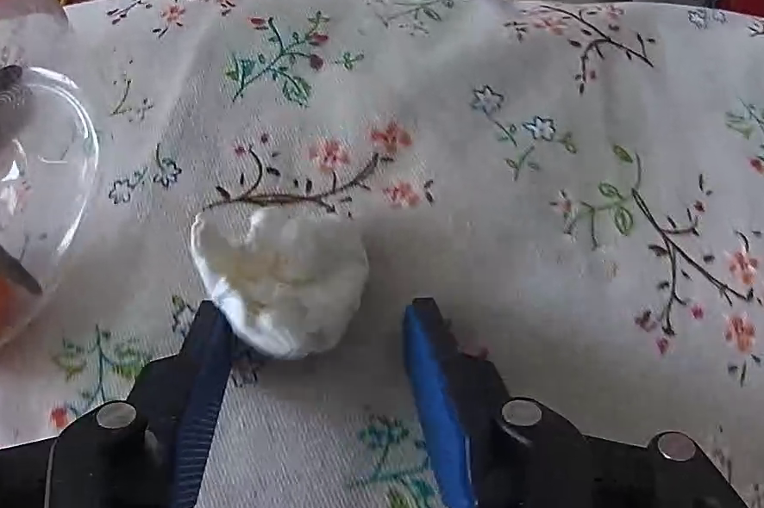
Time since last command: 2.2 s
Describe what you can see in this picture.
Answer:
An open black gripper with blue inner pads is around a crumpled white wad on a pale cloth printed with flowers and leafy branches, with part of a clear, rounded object at the left edge.
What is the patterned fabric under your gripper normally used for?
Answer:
It looks like a tablecloth, which is normally used to cover and protect a table.
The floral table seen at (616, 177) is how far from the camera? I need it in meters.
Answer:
The camera is separated from the floral table seen at (616, 177) by 0.133 meters.
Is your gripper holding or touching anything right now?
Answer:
My jaws are open and not gripping anything, though the left one is right up against a crumpled white wad and may be touching it.
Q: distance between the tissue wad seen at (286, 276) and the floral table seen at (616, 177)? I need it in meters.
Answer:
A straight line from the tissue wad seen at (286, 276) to the floral table seen at (616, 177) would be 0.095 meters long.
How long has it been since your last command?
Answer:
It has been 2.2 seconds since my last command.
